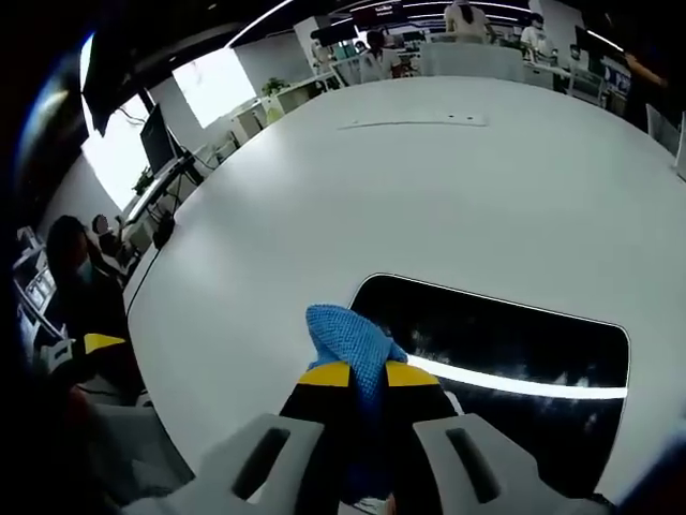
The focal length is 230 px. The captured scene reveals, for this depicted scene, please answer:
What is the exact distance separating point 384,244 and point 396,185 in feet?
0.297

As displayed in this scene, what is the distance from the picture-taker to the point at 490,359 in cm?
11.0

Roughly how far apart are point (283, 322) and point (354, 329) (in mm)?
95

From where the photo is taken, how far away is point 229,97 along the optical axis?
3196 millimetres

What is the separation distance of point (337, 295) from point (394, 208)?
10.7 cm

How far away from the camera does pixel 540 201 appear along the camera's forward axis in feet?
0.557

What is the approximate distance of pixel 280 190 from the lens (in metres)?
0.326

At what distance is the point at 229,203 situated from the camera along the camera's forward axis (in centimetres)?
37.2

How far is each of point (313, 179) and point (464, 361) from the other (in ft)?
0.971

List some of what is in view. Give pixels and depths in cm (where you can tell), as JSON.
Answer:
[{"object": "mirror", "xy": [515, 333]}, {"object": "blue cloth", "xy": [348, 333], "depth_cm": 10.6}]

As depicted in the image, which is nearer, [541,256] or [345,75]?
[541,256]

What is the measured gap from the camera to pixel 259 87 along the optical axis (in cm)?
351.0

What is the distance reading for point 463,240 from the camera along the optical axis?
0.174 meters

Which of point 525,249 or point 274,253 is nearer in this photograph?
point 525,249

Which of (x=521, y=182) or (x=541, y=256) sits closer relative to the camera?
(x=541, y=256)

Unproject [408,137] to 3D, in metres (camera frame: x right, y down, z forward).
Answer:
(0.090, -0.200, 0.319)

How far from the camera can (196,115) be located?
2.842 m

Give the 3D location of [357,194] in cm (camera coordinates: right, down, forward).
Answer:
(0.4, -7.7, 25.6)
